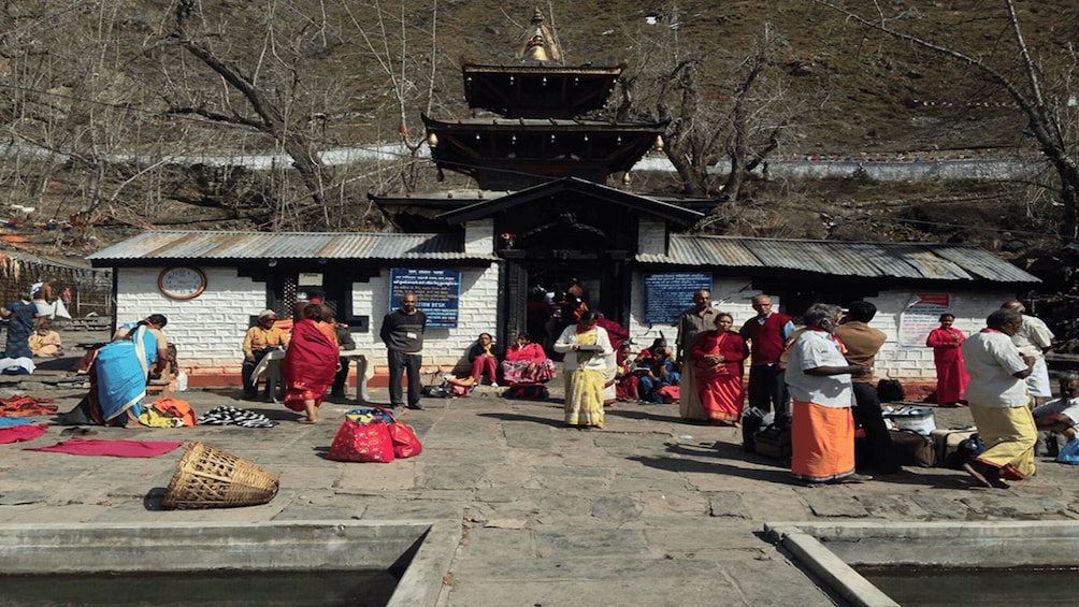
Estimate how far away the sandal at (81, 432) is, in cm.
861.7
